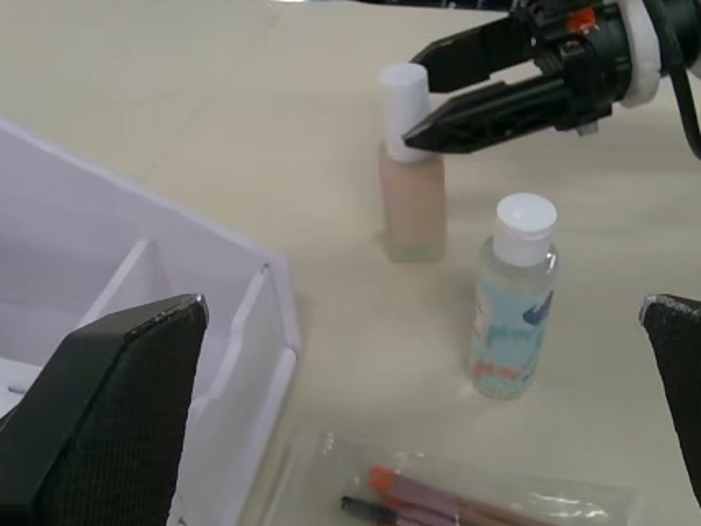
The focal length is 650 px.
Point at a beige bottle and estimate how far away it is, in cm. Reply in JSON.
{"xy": [410, 173], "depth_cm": 33.3}
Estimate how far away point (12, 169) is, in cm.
26.7
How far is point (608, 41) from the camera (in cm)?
27.8
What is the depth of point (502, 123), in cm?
29.3
